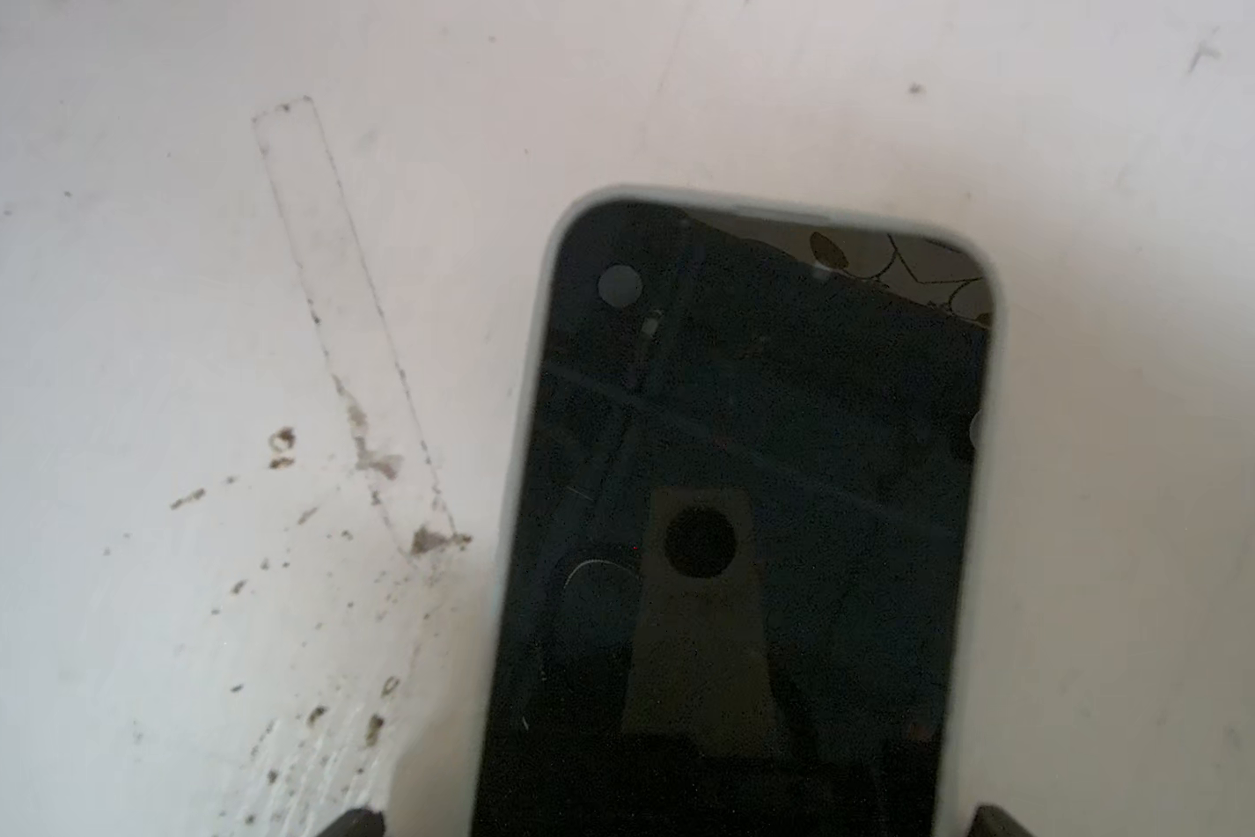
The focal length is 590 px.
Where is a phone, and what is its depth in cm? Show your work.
Location: (705, 801)
Opposite edges: (502, 613), (949, 673)
Apparent span = √((949 − 502)² + (673 − 613)²) = 451 px
Actual span ≈ 7.2 cm
Depth = focal length × actual span ÷ apparent span = 590 × 7.2 ÷ 451 = 9.4 cm
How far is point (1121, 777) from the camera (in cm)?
9.9
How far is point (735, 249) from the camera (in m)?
0.10
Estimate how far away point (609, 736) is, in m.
0.09
